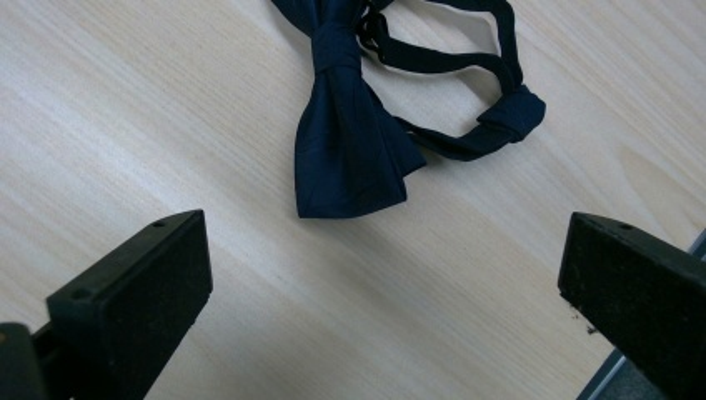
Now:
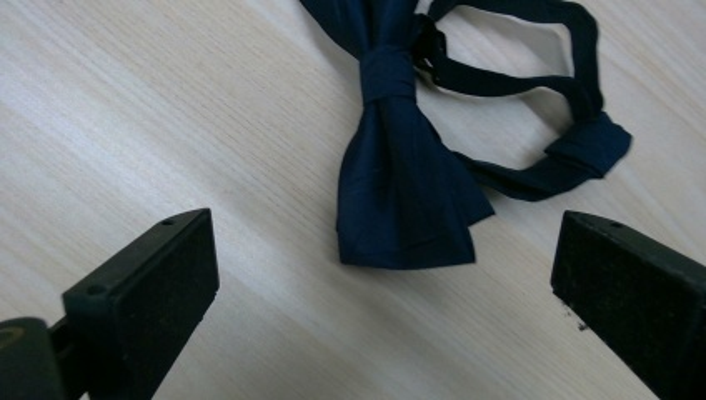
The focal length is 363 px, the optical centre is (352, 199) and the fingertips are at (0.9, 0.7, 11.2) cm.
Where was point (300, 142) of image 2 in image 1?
[263, 113]
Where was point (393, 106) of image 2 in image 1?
[338, 74]
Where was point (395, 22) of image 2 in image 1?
[340, 3]
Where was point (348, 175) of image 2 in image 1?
[304, 137]
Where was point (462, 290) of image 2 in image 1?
[409, 245]
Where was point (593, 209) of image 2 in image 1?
[523, 172]
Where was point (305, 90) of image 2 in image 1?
[267, 67]
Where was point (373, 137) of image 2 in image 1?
[323, 103]
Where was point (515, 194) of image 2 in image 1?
[451, 155]
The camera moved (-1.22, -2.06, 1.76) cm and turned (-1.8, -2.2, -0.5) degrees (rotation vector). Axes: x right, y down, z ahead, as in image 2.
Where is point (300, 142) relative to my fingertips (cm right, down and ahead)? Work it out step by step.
Match in image 1: (263, 113)
Lens distortion: small
Without the rotation = (263, 113) rotated by (1.8, 2.2, 0.5) degrees = (278, 101)
Parallax in y = 101 - 142 = -41 px
Pixels from centre = 101 - 199 = -98 px
Depth = (focal length * move down - pixels from centre * move ahead) / parallax = (363 * (-2.06) - (-98) * 1.76) / (-41) = (-747.78 - (-172.48)) / (-41) = -575.3 / (-41) = 14.0 cm
Right of the camera = (x - centre x) * depth / focal length = (300 - 352) * 14.0 / 363 = -2.0 cm
Down from the camera = (y - centre y) * depth / focal length = (142 - 199) * 14.0 / 363 = -2.2 cm
From the fingertips = (right, down, depth) - fingertips = (-2.0, -2.2, 14.0) - (0.9, 0.7, 11.2) = (-2.9, -2.9, 2.8) cm
If I closed now, would that point be between the fingertips? no
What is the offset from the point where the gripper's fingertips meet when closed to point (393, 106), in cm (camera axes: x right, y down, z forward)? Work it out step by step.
Match in image 1: (338, 74)
Lens distortion: small
Without the rotation = (338, 74) rotated by (1.8, 2.2, 0.5) degrees = (353, 61)
Parallax in y = 61 - 106 = -45 px
Pixels from centre = 61 - 199 = -138 px
Depth = (focal length * move down - pixels from centre * move ahead) / parallax = (363 * (-2.06) - (-138) * 1.76) / (-45) = (-747.78 - (-242.88)) / (-45) = -504.9 / (-45) = 11.2 cm
Right of the camera = (x - centre x) * depth / focal length = (393 - 352) * 11.2 / 363 = 1.3 cm
Down from the camera = (y - centre y) * depth / focal length = (106 - 199) * 11.2 / 363 = -2.9 cm
From the fingertips = (right, down, depth) - fingertips = (1.3, -2.9, 11.2) - (0.9, 0.7, 11.2) = (0.4, -3.6, 0.0) cm
If I closed now, would that point be between the fingertips? no
